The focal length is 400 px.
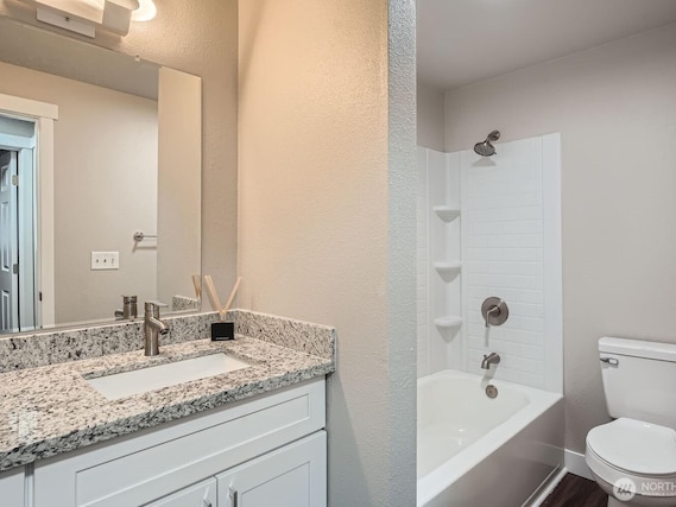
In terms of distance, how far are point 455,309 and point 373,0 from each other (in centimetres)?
223

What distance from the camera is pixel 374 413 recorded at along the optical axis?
1.19 meters

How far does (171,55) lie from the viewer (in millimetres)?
1534

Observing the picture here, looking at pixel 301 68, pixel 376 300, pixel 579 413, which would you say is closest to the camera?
pixel 376 300

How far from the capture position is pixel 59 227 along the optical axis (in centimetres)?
132

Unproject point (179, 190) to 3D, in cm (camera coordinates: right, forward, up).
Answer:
(-63, 159, 25)

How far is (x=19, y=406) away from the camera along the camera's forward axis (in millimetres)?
926

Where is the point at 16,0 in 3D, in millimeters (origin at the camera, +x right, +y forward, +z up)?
(-992, 1243, 780)

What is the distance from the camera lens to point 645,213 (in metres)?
2.13

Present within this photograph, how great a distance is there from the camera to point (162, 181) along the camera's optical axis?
5.08 feet

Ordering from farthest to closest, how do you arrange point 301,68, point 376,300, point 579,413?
1. point 579,413
2. point 301,68
3. point 376,300

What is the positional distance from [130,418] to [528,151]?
261 centimetres

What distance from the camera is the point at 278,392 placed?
118 centimetres

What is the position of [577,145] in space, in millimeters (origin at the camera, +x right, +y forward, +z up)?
(1448, 2374, 652)

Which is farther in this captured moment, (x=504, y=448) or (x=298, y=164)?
(x=504, y=448)

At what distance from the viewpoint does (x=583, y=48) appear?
2316 millimetres

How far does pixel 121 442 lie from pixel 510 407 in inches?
92.1

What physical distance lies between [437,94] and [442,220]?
3.08 ft

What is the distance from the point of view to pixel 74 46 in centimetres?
135

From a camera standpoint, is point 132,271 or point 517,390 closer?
point 132,271

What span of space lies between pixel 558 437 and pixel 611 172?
1.59 metres

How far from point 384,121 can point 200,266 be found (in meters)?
0.94

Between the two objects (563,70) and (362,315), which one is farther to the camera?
(563,70)
